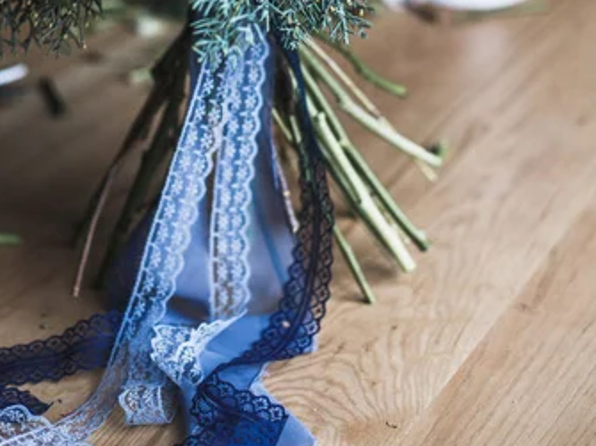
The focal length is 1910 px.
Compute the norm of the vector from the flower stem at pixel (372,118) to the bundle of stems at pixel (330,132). Roughly 5.3 cm in a straight line.
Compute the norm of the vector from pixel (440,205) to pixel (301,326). Roughly 14.3 cm in a straight line.
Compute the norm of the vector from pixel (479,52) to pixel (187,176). Roughly 32.3 cm in a straight line.
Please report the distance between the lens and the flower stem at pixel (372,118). Somewhere near 99.6 cm.
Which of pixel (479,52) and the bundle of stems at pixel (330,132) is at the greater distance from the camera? That's pixel (479,52).
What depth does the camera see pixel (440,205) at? Maybe 100.2 cm.
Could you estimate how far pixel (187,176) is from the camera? 89.3 cm or so.
